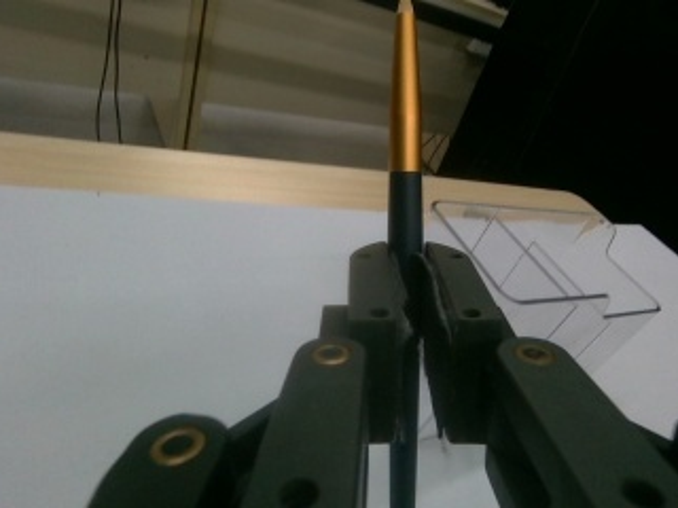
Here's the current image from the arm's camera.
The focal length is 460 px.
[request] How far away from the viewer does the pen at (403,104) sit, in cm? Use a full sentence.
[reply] Seen from the camera, the pen at (403,104) lies at a depth of 8.8 centimeters.
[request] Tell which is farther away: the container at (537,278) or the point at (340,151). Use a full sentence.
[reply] Of the container at (537,278) and the point at (340,151), the camera is farther from the point at (340,151).
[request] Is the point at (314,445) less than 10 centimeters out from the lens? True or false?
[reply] true
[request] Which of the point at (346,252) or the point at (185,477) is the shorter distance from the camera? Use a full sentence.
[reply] When the point at (346,252) and the point at (185,477) are compared by distance to the camera, the closer is the point at (185,477).
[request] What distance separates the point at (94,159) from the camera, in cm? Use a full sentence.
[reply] The point at (94,159) sits 34.1 centimeters from the camera.
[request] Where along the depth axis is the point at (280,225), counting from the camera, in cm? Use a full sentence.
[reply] The estimated depth of the point at (280,225) from the camera is 31.9 centimeters.
